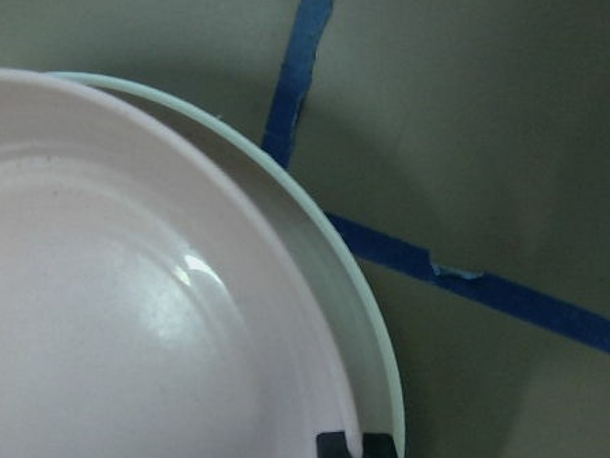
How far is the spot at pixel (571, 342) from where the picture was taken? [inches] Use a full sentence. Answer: Judging by eye, the spot at pixel (571, 342) is 7.2 inches from the camera.
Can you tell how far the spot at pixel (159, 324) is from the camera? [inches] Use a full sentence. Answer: The distance between the camera and the spot at pixel (159, 324) comes out to 7.1 inches.
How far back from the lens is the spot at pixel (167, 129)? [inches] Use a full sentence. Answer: The range from the camera to the spot at pixel (167, 129) is 6.2 inches.
